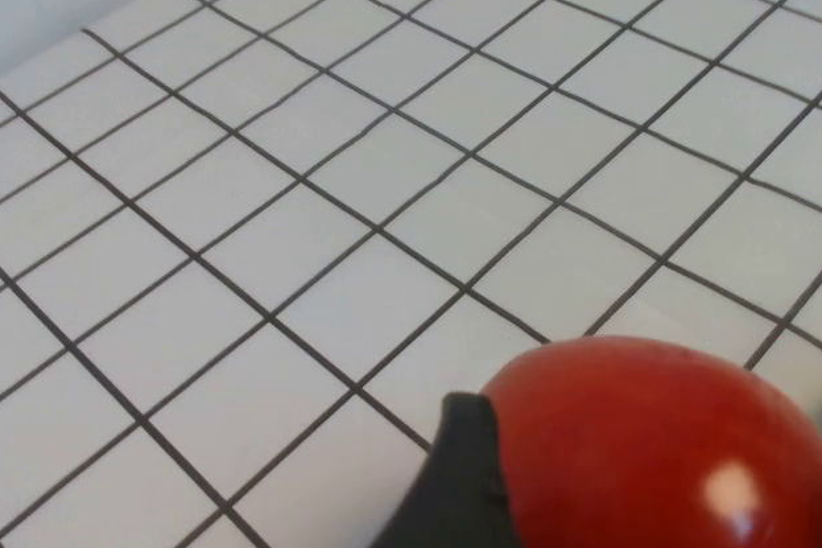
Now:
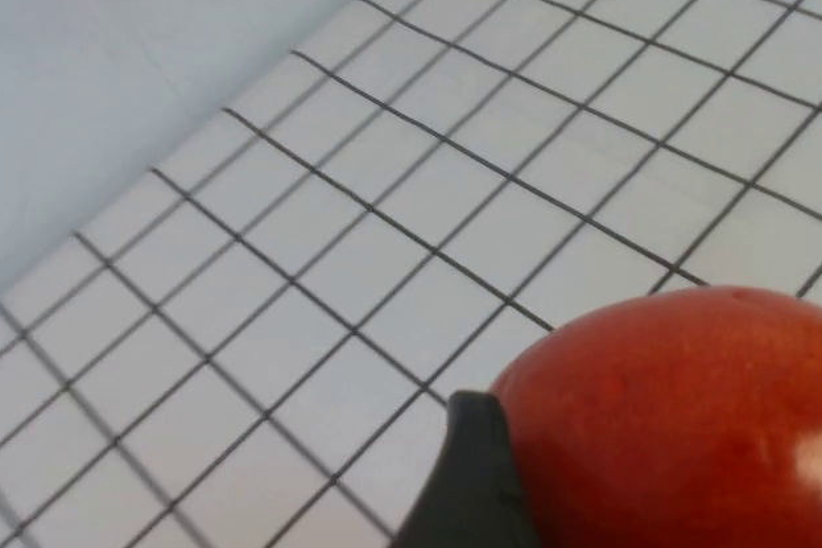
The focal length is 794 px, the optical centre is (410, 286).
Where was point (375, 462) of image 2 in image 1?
[61, 513]
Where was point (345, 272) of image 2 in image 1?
[75, 274]
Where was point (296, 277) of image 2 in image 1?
[13, 278]
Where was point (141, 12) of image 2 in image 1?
out of view
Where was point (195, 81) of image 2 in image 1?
out of view
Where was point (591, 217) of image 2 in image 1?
[377, 226]
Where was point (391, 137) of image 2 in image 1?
[164, 125]
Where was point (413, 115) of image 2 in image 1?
[195, 103]
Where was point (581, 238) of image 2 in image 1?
[361, 249]
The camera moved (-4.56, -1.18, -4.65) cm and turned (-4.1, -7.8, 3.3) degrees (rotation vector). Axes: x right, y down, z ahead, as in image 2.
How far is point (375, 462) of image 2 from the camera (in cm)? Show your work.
Same point in image 1: (61, 513)
Lens distortion: small
With the camera's turn undone = (61, 513) rotated by (4.1, 7.8, -3.3) degrees = (199, 459)
Parallax in x = 199 − 375 = -176 px
Pixels from centre = 199 − 410 = -211 px
Depth = (focal length × move right − pixels from centre × move ahead) / parallax = (794 × (-4.56) − (-211) × (-4.65)) / (-176) = (-3620.64 − 981.15) / (-176) = -4601.79 / (-176) = 26.1 cm
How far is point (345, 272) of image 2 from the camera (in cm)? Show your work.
Same point in image 1: (75, 274)
Lens distortion: small
With the camera's turn undone = (75, 274) rotated by (4.1, 7.8, -3.3) degrees = (194, 234)
Parallax in x = 194 − 345 = -151 px
Pixels from centre = 194 − 410 = -216 px
Depth = (focal length × move right − pixels from centre × move ahead) / parallax = (794 × (-4.56) − (-216) × (-4.65)) / (-151) = (-3620.64 − 1004.4) / (-151) = -4625.04 / (-151) = 30.6 cm
